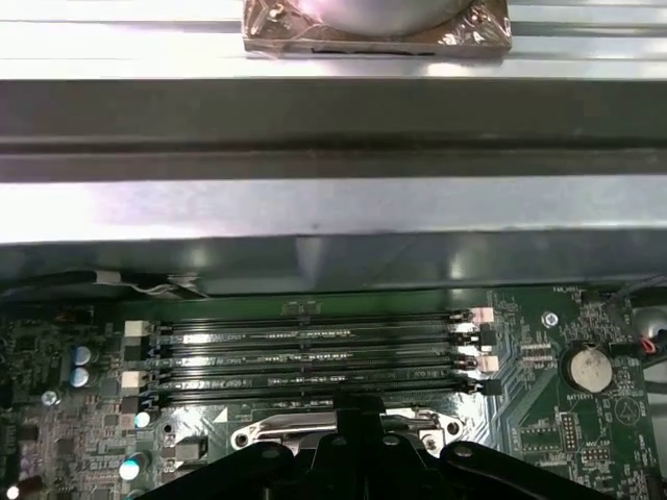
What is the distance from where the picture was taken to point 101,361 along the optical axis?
18.4 centimetres

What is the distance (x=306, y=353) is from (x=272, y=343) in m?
0.016

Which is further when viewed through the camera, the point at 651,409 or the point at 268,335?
the point at 651,409

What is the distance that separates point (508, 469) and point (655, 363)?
0.538ft

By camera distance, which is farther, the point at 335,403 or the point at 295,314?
the point at 295,314

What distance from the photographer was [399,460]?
106mm

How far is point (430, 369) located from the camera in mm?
190

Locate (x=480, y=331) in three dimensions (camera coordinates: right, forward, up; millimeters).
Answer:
(66, 181, -33)

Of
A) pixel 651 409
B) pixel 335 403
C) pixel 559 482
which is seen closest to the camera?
pixel 559 482

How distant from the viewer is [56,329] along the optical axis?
186 millimetres

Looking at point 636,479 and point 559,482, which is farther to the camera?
point 636,479

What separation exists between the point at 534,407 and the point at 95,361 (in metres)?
0.202

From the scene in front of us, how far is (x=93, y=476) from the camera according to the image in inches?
6.90

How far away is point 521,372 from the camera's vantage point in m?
0.194

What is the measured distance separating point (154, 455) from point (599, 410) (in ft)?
0.673

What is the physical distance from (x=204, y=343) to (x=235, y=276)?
5.2 cm

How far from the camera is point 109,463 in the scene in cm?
17.7

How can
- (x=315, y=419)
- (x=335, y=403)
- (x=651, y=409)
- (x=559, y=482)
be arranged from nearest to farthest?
1. (x=559, y=482)
2. (x=335, y=403)
3. (x=315, y=419)
4. (x=651, y=409)

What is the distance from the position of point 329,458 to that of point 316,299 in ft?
0.306

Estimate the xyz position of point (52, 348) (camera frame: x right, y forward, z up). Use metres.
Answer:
(-0.126, 0.184, -0.042)

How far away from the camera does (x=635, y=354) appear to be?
7.81 inches

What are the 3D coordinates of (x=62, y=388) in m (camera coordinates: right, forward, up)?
(-0.120, 0.182, -0.059)

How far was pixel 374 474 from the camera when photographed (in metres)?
0.106
